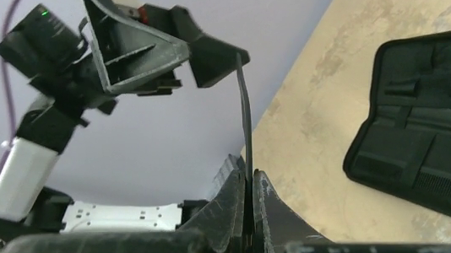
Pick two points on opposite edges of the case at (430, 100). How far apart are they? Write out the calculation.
Physical span ≈ 21.2 cm
Opposite edges: (430, 35), (430, 207)
Span in the image = 207 - 35 = 172 px
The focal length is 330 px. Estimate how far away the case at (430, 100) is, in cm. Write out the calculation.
Distance from the camera = focal length * physical span / span in the image = 330 * 21.2 / 172 = 40.7 cm
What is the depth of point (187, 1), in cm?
71.2
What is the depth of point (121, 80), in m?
0.285
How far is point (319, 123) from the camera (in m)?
0.621
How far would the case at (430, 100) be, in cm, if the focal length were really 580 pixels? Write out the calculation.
Distance from the camera = focal length * physical span / span in the image = 580 * 21.2 / 172 = 71.5 cm
